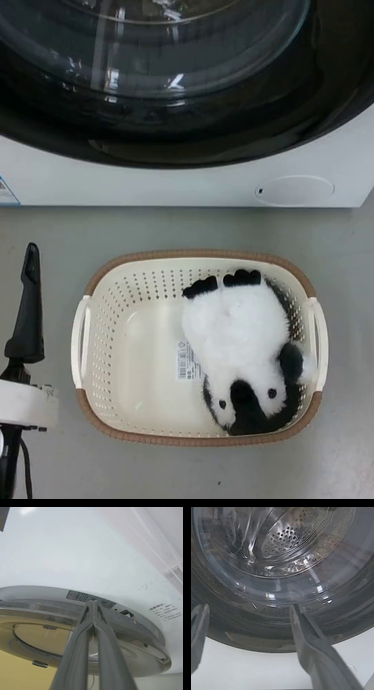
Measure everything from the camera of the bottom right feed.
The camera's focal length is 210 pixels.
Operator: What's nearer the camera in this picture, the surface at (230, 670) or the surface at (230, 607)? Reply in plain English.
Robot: Of the surface at (230, 670) and the surface at (230, 607), the shallower in depth is the surface at (230, 607).
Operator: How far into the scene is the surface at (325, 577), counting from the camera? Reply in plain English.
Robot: The surface at (325, 577) sits 0.414 m from the camera.
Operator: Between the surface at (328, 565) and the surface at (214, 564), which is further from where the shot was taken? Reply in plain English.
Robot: Of the surface at (214, 564) and the surface at (328, 565), the more remote from the camera is the surface at (328, 565).
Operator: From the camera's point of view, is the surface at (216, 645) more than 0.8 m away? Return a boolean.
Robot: false
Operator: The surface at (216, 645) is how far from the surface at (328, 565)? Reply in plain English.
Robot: A string stretched from the surface at (328, 565) to the surface at (216, 645) would measure 0.287 m.
